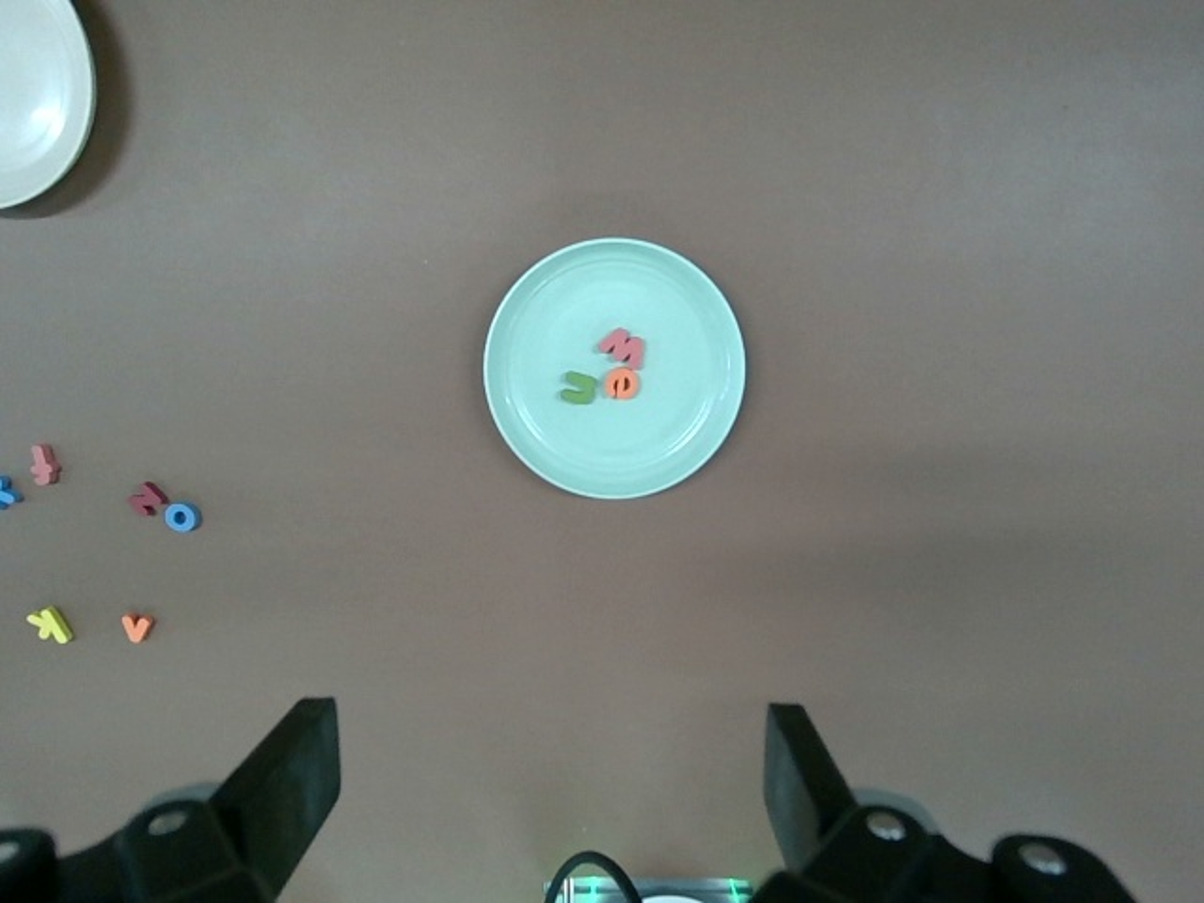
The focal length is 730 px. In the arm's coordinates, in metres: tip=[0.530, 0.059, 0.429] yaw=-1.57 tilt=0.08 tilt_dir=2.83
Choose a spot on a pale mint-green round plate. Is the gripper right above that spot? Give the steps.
Pale mint-green round plate: at (608, 446)
Going straight down, the gripper lands at: (601, 424)
Gap right in the picture ~ 0.005 m
Gap up in the picture ~ -0.018 m
Picture right, in the arm's axes = (cos(yaw), sin(yaw)) = (cos(-1.57), sin(-1.57)) = (0.001, -1.000)
Picture up, in the arm's axes = (-sin(yaw), cos(yaw)) = (1.000, 0.001)
Move = gap right * picture right + gap up * picture up = 0.005 * (0.001, -1.000) + (-0.018) * (1.000, 0.001) = (-0.018, -0.005) m
Target = tip + move = (0.530, 0.059) + (-0.018, -0.005) = (0.512, 0.054) m
Length of the move = sqrt((-0.018)**2 + (-0.005)**2) = 0.019 m
Lined up (within 0.02 m)? 0.019 < 0.02, so yes
